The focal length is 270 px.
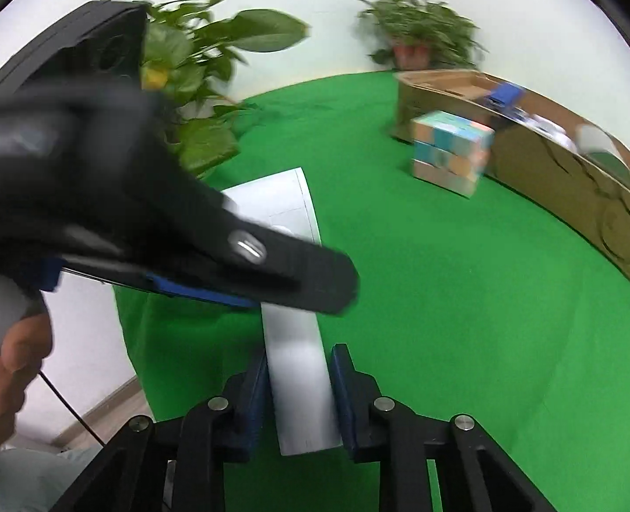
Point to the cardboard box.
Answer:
(563, 177)

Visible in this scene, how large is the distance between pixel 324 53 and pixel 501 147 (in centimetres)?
79.3

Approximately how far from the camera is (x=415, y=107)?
0.265 m

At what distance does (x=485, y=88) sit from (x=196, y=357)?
60.3 centimetres

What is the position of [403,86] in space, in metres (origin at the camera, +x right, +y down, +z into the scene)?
(0.106, -0.203, 0.266)

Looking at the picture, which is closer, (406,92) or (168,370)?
(168,370)

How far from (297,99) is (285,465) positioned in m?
0.641

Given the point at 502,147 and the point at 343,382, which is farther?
the point at 502,147

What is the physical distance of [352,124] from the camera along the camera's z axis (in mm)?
379

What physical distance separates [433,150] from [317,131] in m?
0.201

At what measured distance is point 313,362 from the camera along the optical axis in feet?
0.346

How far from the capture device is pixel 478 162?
210mm

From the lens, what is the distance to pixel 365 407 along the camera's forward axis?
0.077 meters

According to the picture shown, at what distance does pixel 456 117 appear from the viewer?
22.3 cm

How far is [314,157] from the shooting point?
0.987ft

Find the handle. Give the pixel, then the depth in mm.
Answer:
[301,385], 99 mm

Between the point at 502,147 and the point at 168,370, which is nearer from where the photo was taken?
the point at 168,370

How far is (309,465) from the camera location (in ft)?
0.319

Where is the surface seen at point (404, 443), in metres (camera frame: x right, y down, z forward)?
(0.025, 0.049, 0.057)
